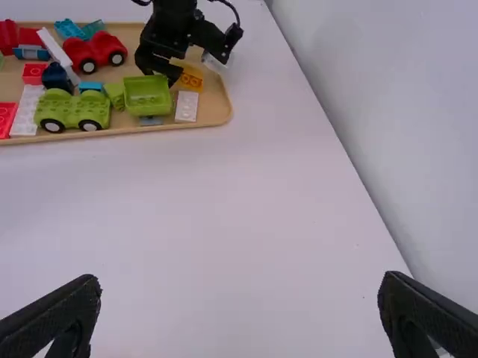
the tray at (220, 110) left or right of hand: left
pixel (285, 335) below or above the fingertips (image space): below
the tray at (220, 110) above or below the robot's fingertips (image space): above
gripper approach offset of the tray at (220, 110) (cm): 42.6
